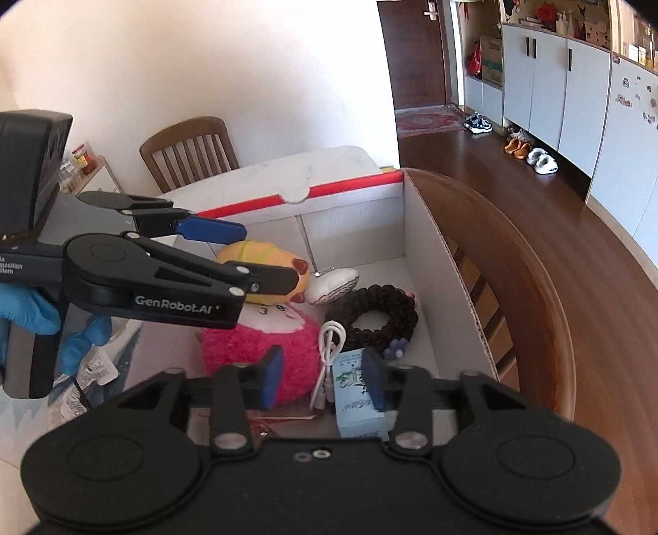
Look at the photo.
> What's the distance to point (201, 234) from the camera position in centimeters?
around 21.0 centimetres
> How do point (313, 498) and point (127, 112) compare, which is closer to the camera?
point (313, 498)
> What's the additional depth of point (483, 134) compared with point (316, 140) in centimeters?
around 86.5 centimetres
> Compute the depth of point (445, 154) in camera coordinates. I need it in centimeters.
around 192.2 centimetres
